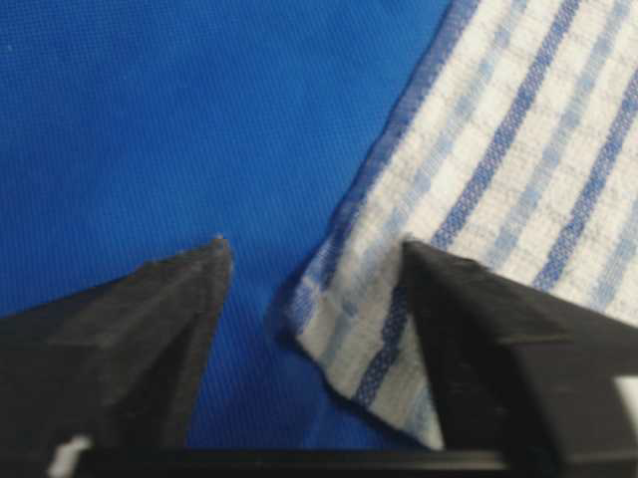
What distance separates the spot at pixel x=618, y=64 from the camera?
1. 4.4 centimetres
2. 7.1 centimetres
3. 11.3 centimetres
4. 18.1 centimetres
4.
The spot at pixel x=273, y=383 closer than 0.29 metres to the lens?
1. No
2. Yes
2.
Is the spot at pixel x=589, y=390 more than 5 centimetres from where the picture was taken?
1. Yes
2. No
1.
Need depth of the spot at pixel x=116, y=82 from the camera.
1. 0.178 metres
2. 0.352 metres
1.
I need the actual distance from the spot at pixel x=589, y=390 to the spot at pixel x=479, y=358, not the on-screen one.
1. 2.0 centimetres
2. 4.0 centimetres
1.
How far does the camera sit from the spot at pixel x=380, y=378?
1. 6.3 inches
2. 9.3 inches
1.
